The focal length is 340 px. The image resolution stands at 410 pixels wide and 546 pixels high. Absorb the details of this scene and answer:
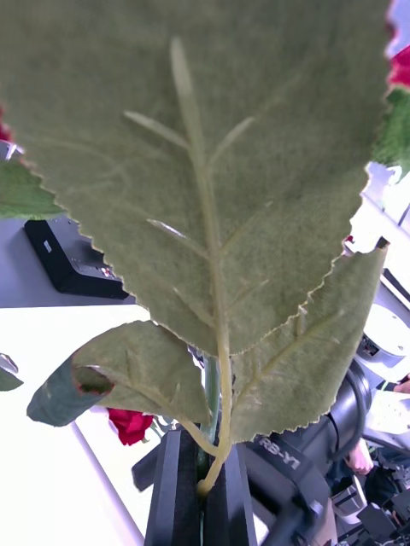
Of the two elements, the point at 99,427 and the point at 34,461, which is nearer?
the point at 34,461

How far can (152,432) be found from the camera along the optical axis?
1.981 feet

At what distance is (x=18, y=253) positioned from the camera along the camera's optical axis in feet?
6.608

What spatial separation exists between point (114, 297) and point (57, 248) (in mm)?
540

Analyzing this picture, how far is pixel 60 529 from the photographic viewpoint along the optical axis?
38.5cm

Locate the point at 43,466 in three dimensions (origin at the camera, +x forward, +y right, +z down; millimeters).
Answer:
(421, -203, 246)

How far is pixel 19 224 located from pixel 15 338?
1995mm

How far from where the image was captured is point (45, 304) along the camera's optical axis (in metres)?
1.893

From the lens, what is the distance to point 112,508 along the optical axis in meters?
0.454

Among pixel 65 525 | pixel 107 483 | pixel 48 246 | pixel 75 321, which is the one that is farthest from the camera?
pixel 48 246

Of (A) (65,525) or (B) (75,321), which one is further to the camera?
(B) (75,321)

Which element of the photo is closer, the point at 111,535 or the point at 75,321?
the point at 111,535

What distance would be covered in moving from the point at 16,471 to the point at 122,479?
153mm

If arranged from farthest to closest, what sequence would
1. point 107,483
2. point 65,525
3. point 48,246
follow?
1. point 48,246
2. point 107,483
3. point 65,525

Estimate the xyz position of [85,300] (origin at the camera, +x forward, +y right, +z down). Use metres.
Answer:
(2.200, -0.771, 0.181)

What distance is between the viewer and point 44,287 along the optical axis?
199.2 cm

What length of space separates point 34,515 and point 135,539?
150mm

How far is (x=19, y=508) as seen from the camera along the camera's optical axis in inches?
14.47

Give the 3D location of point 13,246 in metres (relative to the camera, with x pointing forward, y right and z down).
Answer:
(2.030, -1.158, -0.166)

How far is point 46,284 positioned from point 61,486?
178.5cm

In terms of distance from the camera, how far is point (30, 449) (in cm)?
42.4

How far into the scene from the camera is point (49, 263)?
207.4cm

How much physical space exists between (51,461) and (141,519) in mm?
152
